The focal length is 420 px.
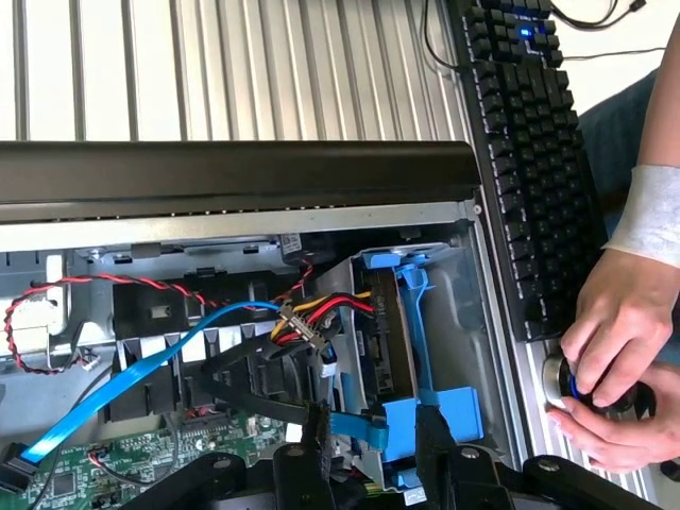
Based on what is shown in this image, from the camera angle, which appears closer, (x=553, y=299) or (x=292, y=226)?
(x=292, y=226)

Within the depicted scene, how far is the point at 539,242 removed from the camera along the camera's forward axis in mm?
402

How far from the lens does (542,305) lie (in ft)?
1.297

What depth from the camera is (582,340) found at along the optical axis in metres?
0.354

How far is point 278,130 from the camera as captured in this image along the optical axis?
38.4 cm

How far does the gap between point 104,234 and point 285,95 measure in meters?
0.270

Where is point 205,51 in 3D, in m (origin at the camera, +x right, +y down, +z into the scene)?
(-0.121, -0.189, 0.377)

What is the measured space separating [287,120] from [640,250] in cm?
32.3

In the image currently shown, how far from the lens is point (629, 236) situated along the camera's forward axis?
35.2cm

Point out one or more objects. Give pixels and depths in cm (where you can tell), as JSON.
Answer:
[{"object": "disk", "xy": [395, 350], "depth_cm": 20.8}, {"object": "cables", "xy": [308, 320]}]

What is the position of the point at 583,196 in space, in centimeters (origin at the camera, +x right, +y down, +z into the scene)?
(25.6, -6.7, 43.3)

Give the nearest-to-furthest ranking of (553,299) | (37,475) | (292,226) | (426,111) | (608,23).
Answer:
(292,226) < (37,475) < (553,299) < (426,111) < (608,23)

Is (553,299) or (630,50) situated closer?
(553,299)

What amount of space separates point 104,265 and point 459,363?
0.205 meters

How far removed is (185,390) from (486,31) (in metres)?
0.440

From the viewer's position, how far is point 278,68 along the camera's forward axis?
0.393m

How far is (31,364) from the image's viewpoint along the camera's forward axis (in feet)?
0.681

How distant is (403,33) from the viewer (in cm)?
44.4
